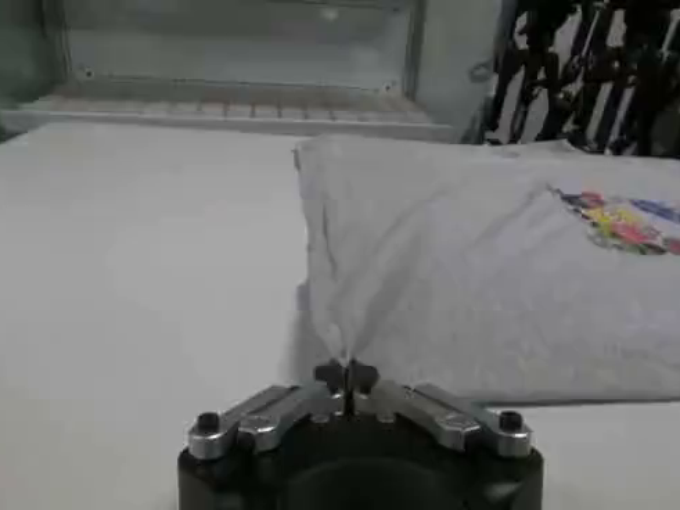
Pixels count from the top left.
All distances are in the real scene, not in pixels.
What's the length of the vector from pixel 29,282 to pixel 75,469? 151 millimetres
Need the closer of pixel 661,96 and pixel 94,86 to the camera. pixel 94,86
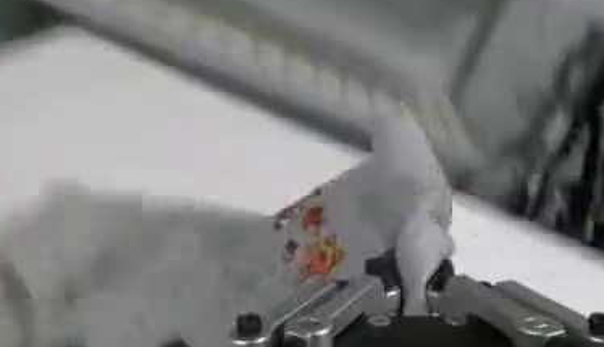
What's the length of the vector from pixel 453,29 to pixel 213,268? 1069 millimetres
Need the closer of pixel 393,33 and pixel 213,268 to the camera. pixel 213,268
